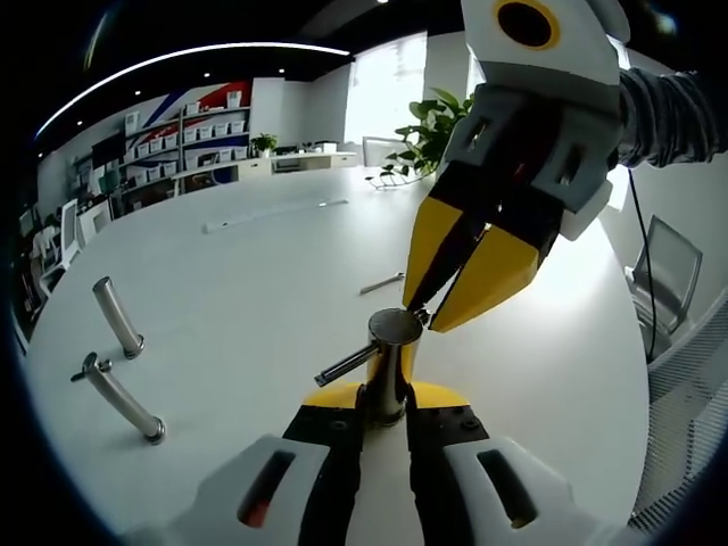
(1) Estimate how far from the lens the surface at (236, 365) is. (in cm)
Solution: approximately 13.0 centimeters
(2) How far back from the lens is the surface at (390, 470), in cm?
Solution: approximately 8.8 centimeters
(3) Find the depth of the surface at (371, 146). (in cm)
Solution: approximately 150.0 centimeters
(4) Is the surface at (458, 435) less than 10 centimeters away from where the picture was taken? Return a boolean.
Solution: true
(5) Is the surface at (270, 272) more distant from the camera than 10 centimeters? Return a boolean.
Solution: true
